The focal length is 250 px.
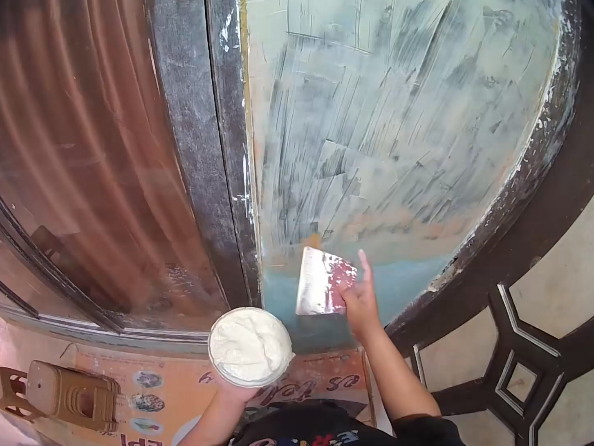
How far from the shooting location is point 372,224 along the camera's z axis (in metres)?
0.498

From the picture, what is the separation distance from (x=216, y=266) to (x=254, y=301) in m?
0.201

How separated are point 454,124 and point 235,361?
1.782 feet

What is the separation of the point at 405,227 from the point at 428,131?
0.773 feet

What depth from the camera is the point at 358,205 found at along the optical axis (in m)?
0.451

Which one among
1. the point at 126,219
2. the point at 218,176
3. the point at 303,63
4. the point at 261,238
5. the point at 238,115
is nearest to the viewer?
the point at 303,63

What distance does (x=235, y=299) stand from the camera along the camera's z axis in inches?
27.96

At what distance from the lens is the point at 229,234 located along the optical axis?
1.598 ft

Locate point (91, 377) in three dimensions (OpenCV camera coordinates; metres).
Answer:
(-1.152, 0.876, 0.858)

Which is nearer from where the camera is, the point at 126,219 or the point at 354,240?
the point at 354,240

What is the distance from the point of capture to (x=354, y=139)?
1.146ft

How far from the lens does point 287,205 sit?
1.427 feet

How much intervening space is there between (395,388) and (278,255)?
1.193ft

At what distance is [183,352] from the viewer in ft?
3.639

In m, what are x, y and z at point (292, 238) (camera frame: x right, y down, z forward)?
(-0.009, 0.032, 0.503)

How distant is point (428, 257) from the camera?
649mm

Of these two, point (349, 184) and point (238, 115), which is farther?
point (349, 184)

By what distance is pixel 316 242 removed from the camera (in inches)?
20.36

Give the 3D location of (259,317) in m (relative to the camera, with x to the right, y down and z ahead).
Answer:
(-0.069, 0.177, 0.447)

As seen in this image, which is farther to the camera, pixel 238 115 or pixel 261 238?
pixel 261 238

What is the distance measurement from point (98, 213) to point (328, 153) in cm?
83.1

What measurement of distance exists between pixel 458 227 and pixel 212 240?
1.937 feet

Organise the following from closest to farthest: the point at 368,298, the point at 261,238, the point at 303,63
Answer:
the point at 303,63
the point at 368,298
the point at 261,238
